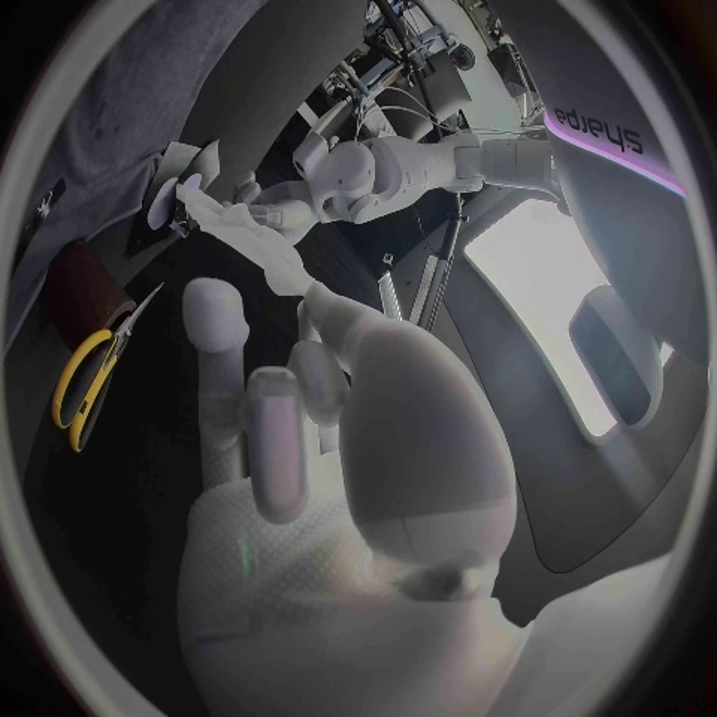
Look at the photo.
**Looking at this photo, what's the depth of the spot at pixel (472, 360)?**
152.8 cm

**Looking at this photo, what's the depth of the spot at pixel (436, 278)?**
70.7 cm

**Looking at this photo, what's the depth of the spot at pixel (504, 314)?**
141.3 cm

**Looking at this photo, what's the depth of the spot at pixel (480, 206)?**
199.9 cm

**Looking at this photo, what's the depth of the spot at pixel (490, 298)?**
156.4 cm

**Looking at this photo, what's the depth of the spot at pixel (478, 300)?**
166.6 cm

